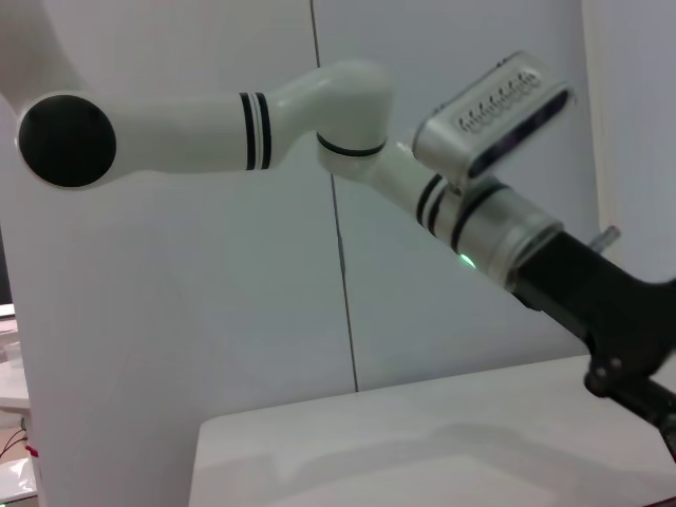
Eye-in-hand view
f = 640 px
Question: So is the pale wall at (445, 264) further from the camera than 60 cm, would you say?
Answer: yes

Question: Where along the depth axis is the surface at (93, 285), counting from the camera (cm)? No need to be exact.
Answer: about 76 cm

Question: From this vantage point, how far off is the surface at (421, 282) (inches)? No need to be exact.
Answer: about 33 in

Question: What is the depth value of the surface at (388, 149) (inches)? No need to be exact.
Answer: about 21 in

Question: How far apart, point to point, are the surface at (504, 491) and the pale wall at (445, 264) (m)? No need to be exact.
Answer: about 0.39 m

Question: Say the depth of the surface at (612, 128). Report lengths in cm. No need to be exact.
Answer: about 87 cm

